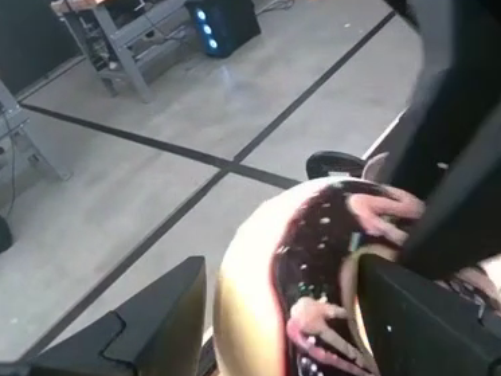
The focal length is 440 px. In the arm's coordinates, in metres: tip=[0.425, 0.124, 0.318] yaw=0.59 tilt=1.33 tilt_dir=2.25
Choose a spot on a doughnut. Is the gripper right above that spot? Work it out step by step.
Doughnut: pixel (292, 288)
Where the gripper would land: (287, 272)
Offset right in the picture ~ 0.002 m
Offset up in the picture ~ -0.016 m
Picture right, in the arm's axes = (cos(yaw), sin(yaw)) = (cos(0.59), sin(0.59)) = (0.831, 0.556)
Picture up, in the arm's axes = (-sin(yaw), cos(yaw)) = (-0.556, 0.831)
Move = offset right * picture right + offset up * picture up = 0.002 * (0.831, 0.556) + (-0.016) * (-0.556, 0.831) = (0.011, -0.012) m
New position = tip + move = (0.425, 0.124) + (0.011, -0.012) = (0.436, 0.112) m
Distance to move = sqrt(0.011**2 + (-0.012)**2) = 0.016 m
Lined up (within 0.02 m)? 0.016 < 0.02, so yes
